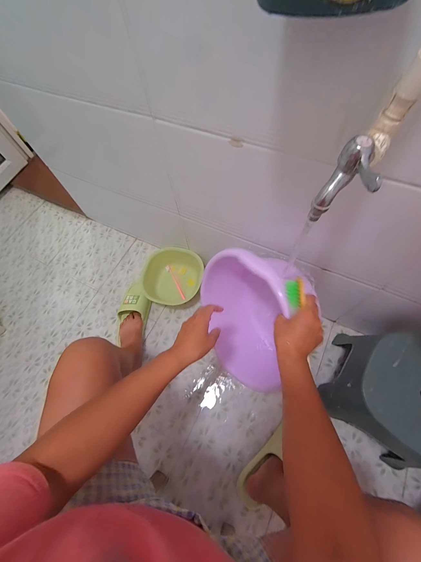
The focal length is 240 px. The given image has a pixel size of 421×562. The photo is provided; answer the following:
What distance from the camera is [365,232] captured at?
1.608 feet

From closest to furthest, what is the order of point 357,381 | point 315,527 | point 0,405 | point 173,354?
point 315,527 → point 173,354 → point 357,381 → point 0,405

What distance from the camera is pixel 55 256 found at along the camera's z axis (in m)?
1.118

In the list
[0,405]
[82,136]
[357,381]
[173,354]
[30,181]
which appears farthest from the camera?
[30,181]

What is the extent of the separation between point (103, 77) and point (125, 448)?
1490mm

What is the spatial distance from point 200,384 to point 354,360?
48.3 centimetres

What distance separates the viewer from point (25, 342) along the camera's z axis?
95.5cm

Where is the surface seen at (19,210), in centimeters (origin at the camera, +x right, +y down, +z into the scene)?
(-101.2, -37.4, 124.6)

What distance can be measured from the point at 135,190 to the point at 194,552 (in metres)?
1.123

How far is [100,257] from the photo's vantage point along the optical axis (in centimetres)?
107.9

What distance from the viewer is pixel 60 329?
0.951 metres

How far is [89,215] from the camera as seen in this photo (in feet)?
3.753

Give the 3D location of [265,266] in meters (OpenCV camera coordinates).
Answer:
(0.114, -0.029, 0.490)

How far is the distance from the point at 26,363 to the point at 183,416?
65.2 centimetres

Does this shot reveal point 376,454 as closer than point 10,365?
Yes

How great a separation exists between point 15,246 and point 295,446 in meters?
1.450

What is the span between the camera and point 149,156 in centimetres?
102.1

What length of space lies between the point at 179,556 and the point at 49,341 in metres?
0.921

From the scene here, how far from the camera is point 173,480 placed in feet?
2.368

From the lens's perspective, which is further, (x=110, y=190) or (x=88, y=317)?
(x=110, y=190)

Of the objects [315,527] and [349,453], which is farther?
[349,453]

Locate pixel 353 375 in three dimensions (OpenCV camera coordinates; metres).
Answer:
(0.355, 0.235, 0.585)

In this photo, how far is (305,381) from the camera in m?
0.347
